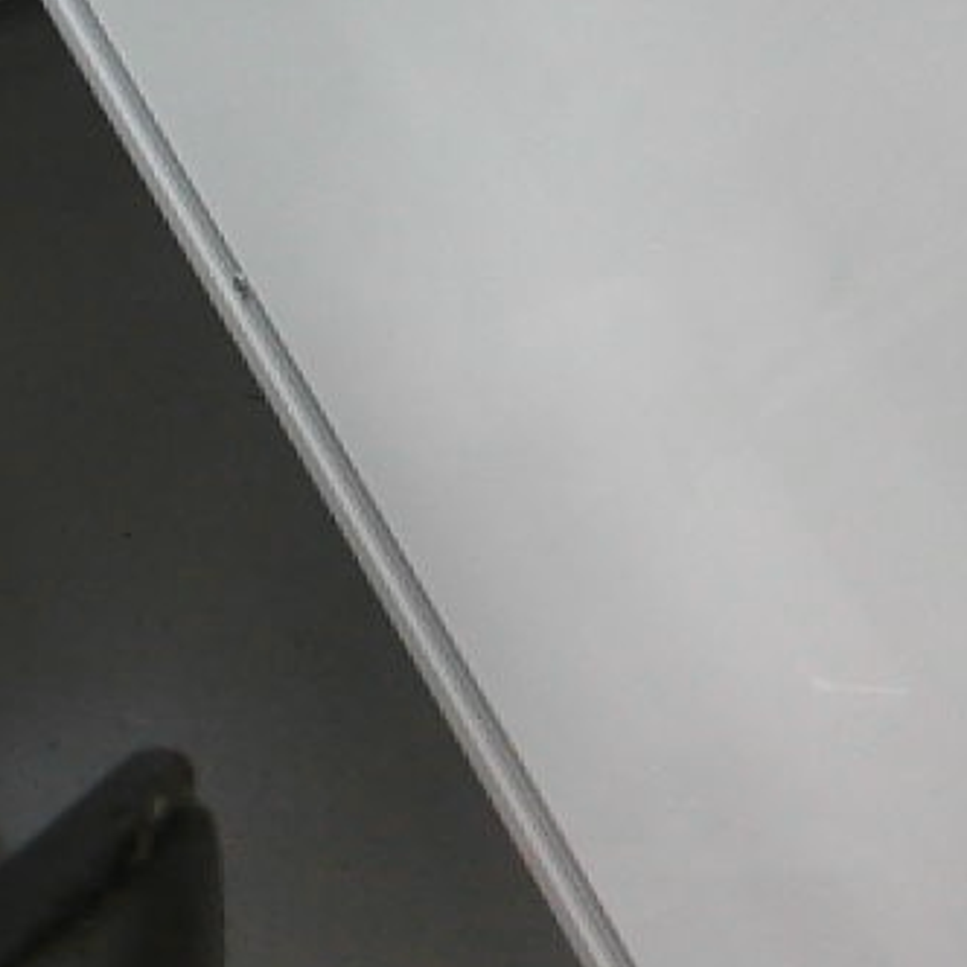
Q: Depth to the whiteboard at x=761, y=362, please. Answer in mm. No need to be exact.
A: About 348 mm
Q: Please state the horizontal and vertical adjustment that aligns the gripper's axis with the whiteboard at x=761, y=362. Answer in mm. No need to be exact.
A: Right by 40 mm; down by 30 mm
